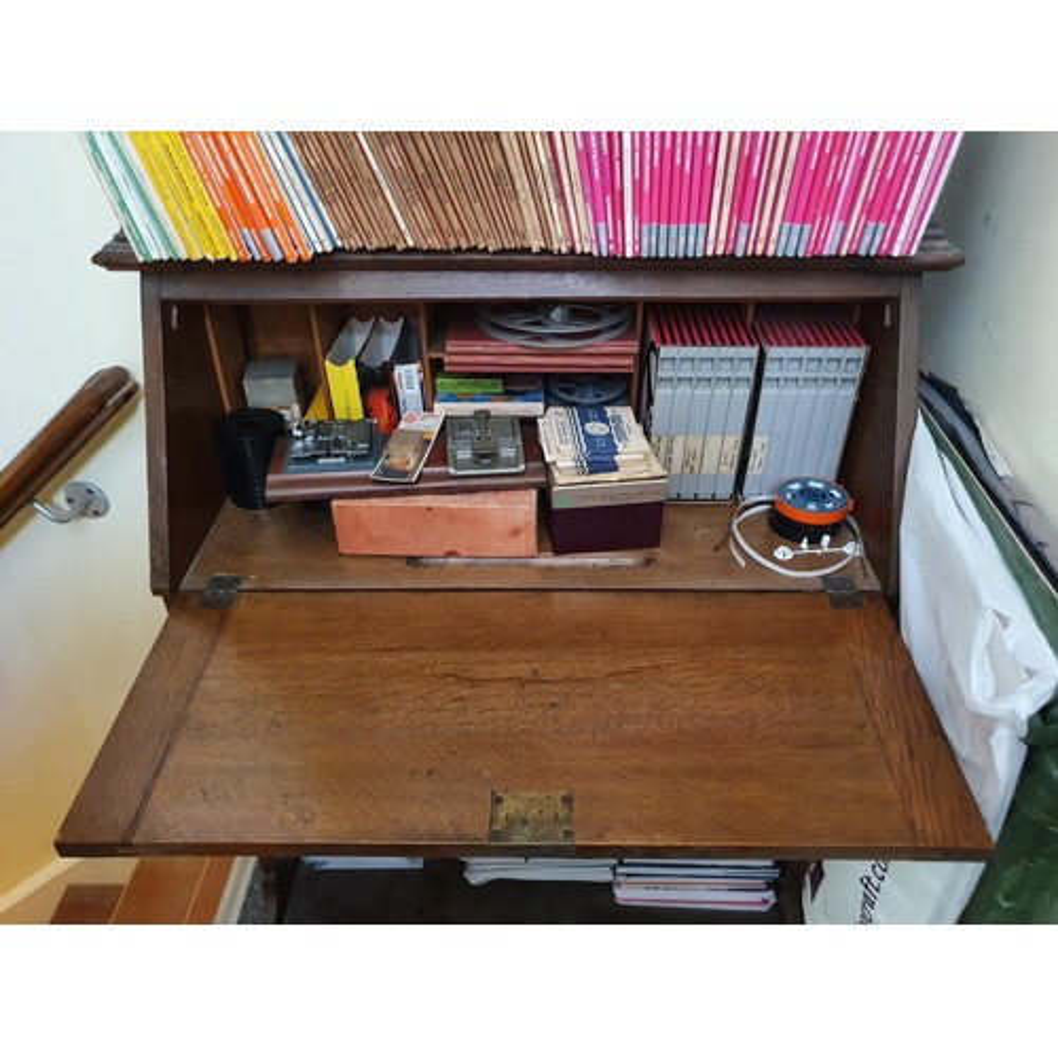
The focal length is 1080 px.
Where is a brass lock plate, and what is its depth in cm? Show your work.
Location: (532, 817)
Edge pixels: (489, 817), (572, 817)
Apparent span = 572 - 489 = 83 px
Actual span: about 6.4 cm
Distance = focal length * actual span / apparent span = 1080 * 6.4 / 83 = 83.3 cm
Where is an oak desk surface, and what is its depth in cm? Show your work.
Location: (527, 724)
Edge pixels: (115, 731), (940, 731)
Apparent span = 940 - 115 = 825 px
Actual span: about 68.9 cm
Distance = focal length * actual span / apparent span = 1080 * 68.9 / 825 = 90.2 cm
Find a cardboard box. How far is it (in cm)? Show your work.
Location: (441, 525)
Edge pixels: (335, 525), (536, 523)
Apparent span = sqrt((536 - 335)^2 + (525 - 523)^2) = 201 px
Actual span: about 19.4 cm
Distance = focal length * actual span / apparent span = 1080 * 19.4 / 201 = 104.2 cm
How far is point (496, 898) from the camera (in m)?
1.37
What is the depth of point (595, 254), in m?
0.96
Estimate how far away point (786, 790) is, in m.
0.86
